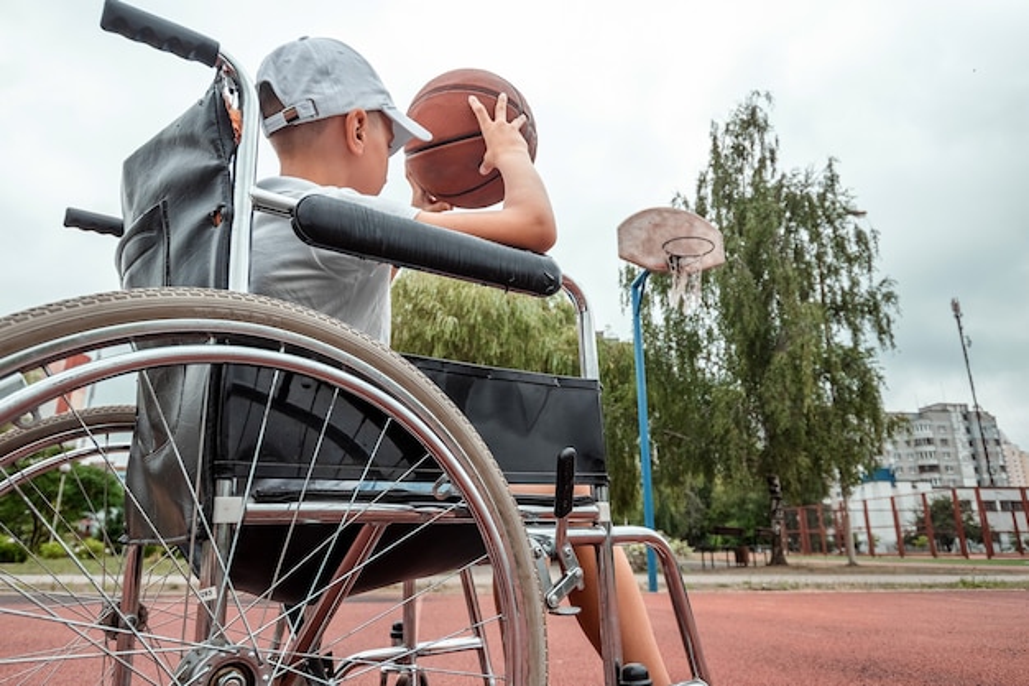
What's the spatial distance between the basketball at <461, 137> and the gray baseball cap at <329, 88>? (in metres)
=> 0.25m.
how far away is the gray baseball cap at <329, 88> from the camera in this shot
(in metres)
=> 1.48m.
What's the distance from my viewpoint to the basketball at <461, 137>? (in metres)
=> 1.64m.
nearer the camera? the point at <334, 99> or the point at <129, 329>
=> The point at <129, 329>.
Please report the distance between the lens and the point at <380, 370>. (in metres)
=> 1.33m.
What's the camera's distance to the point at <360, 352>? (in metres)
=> 1.32m.
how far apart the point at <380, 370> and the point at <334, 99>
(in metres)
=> 0.45m.
